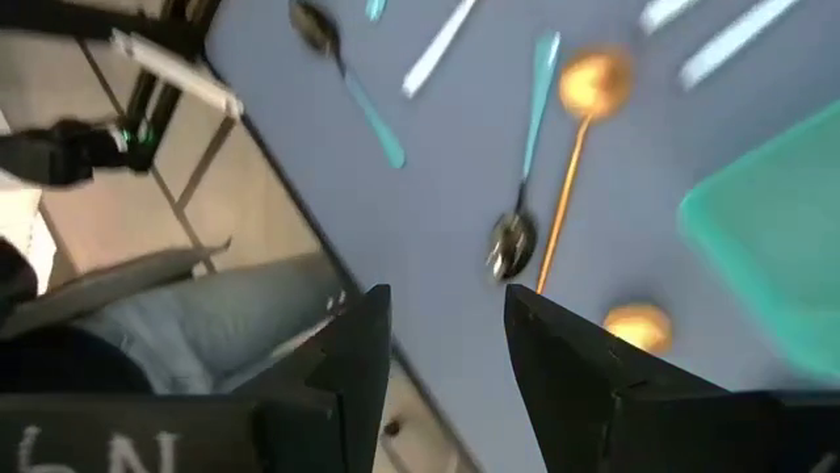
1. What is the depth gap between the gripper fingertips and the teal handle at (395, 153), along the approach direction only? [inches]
13.3
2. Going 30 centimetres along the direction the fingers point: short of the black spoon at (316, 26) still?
Yes
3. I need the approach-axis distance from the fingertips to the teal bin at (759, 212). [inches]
6.8
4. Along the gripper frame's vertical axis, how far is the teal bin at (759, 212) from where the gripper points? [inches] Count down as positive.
1.2
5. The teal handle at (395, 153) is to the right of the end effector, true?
No
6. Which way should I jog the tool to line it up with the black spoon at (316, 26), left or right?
left
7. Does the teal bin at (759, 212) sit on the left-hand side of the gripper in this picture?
No
